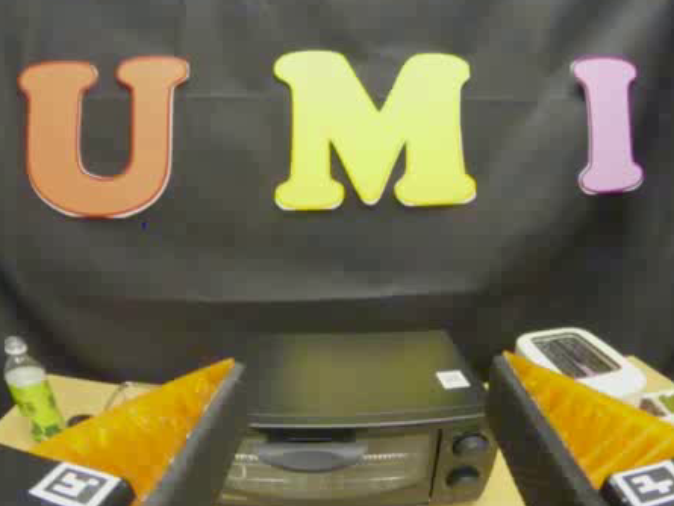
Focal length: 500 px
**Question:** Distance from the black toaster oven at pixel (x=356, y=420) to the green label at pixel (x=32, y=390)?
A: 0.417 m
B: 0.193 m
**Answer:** A

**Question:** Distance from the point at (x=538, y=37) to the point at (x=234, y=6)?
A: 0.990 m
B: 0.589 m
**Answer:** B

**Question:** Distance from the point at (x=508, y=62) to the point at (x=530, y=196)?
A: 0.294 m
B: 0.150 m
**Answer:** A

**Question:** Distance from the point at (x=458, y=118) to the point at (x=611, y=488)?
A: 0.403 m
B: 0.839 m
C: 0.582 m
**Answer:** B

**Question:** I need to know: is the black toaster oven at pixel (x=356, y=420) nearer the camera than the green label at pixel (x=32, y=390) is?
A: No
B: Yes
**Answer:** B

